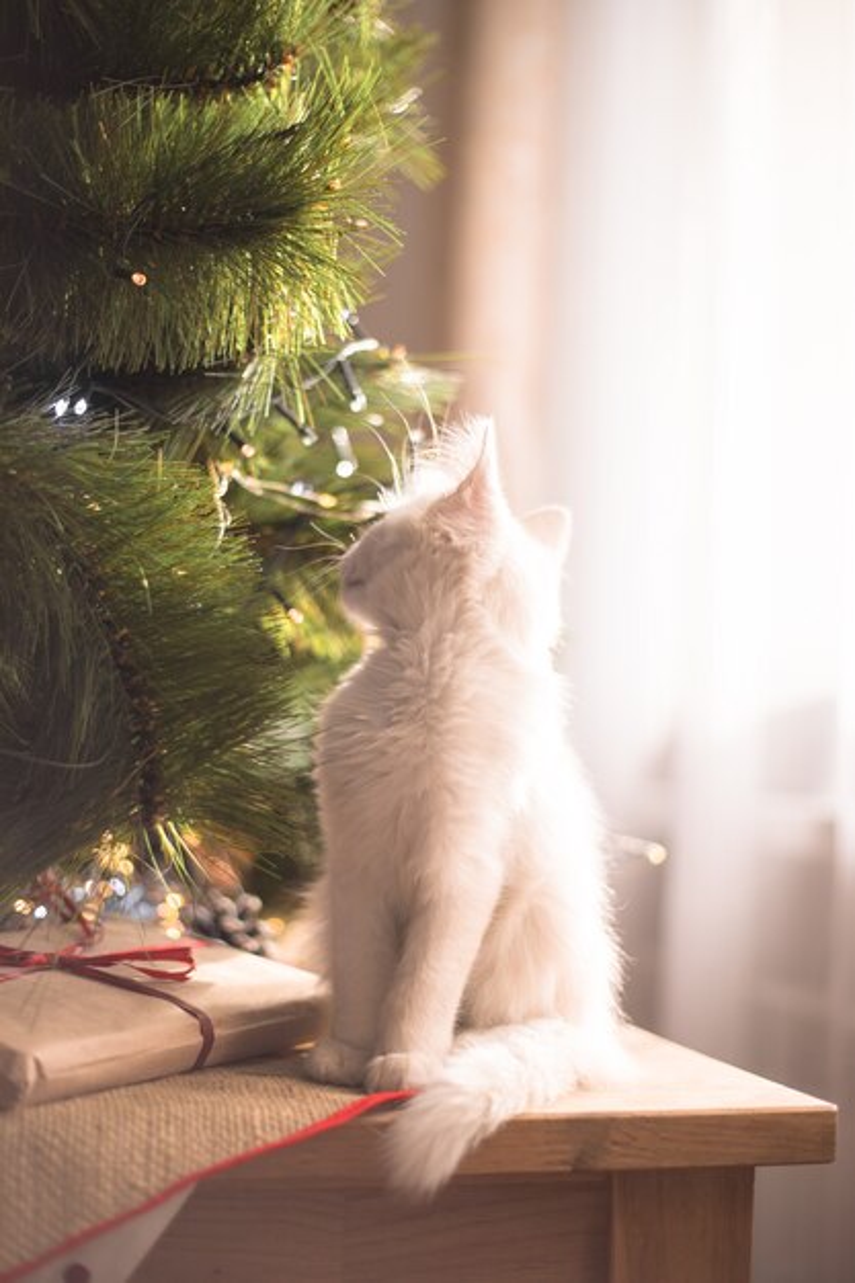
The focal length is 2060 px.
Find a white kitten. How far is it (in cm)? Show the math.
Pixel: (462, 829)
Opposite edges: (450, 1173), (456, 435)
Size in pixels = √((456 - 450)² + (1173 - 435)²) = 738 px
Real size ≈ 29.0 cm
Depth = focal length · real size / size in pixels = 2060 · 29.0 / 738 = 80.9 cm
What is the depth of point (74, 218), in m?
0.831
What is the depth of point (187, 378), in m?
0.944
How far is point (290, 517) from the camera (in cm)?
106.5
